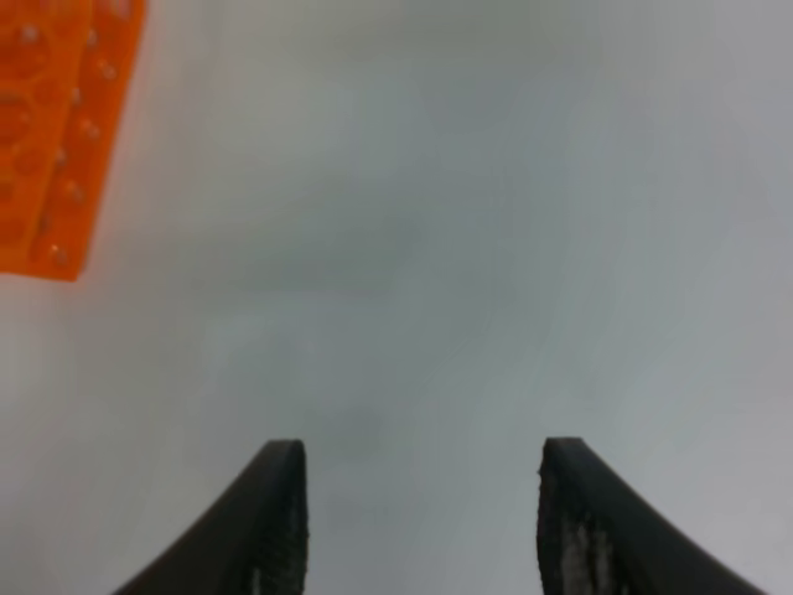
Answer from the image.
Sideways distance, fingertips to the rack at [56, 124]? Roughly is fine. Don't use digits.

One hundred sixty millimetres left.

Teleop check: in the wrist view, should I jog up or down to line up with the rack at [56, 124], and how far? Roughly is fine. Don't use digits.

Nine millimetres up.

How far away along the pointing direction is the rack at [56, 124] from the gripper fingertips? Roughly is fine. Don't use digits.

Two hundred seventy-seven millimetres.

